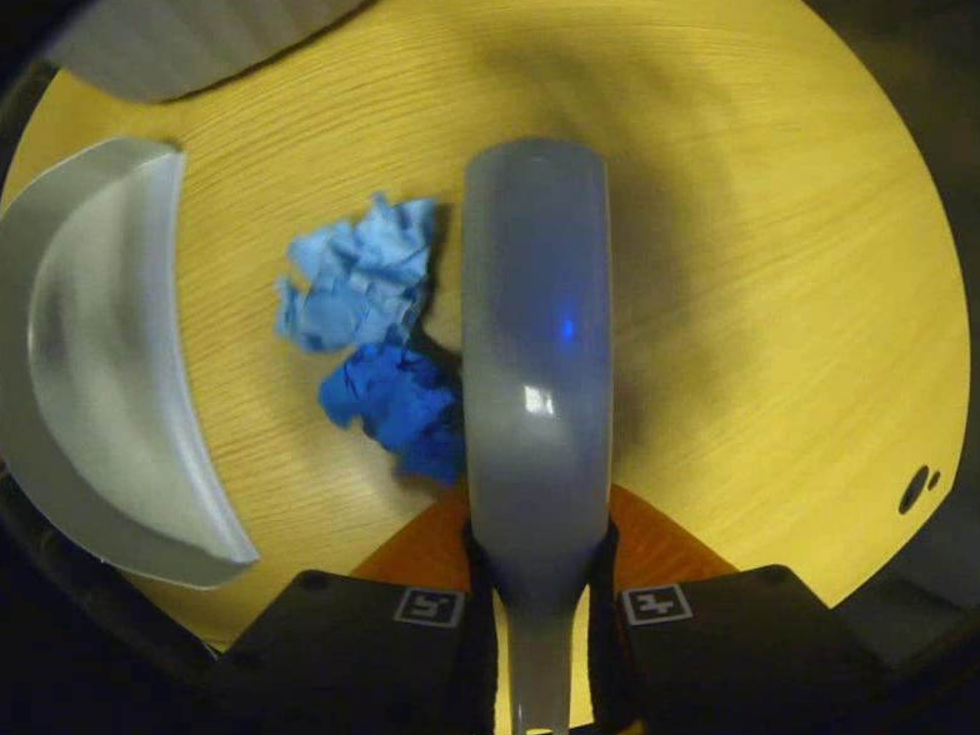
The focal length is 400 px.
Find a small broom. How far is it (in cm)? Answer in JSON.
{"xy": [538, 338], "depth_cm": 8.5}
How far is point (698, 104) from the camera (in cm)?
14.9
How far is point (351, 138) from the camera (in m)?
0.124
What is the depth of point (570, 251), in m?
0.085
